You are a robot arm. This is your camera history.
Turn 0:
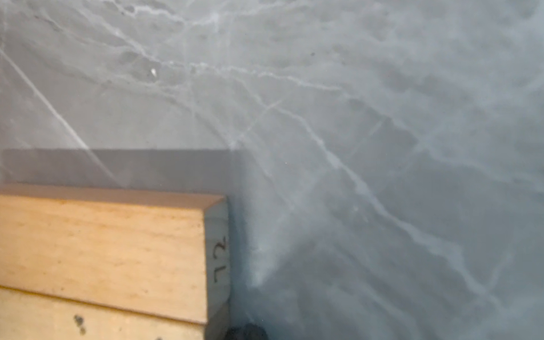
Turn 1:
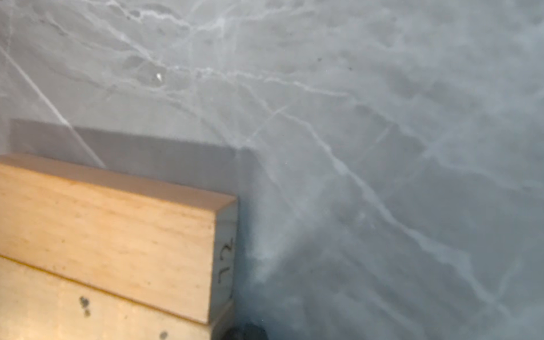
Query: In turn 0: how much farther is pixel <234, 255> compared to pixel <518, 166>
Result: roughly 2.1 centimetres
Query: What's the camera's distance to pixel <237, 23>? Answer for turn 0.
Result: roughly 9.0 centimetres
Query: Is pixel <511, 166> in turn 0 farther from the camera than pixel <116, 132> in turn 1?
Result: no
